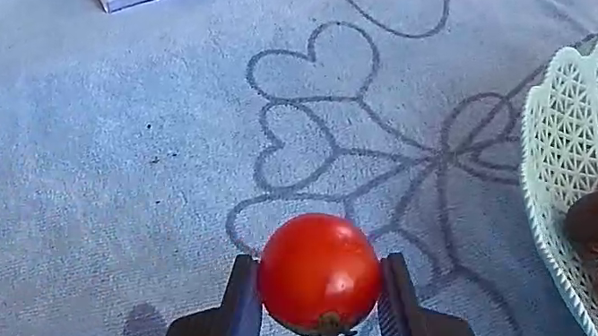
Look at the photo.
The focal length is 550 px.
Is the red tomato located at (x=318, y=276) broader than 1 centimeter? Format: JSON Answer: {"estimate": true}
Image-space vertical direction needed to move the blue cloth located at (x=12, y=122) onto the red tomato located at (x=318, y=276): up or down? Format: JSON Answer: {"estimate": "down"}
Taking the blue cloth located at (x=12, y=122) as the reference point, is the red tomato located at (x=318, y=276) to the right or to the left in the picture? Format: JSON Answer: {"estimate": "right"}
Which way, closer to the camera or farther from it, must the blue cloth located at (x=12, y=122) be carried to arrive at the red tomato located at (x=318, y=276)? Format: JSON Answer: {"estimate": "closer"}
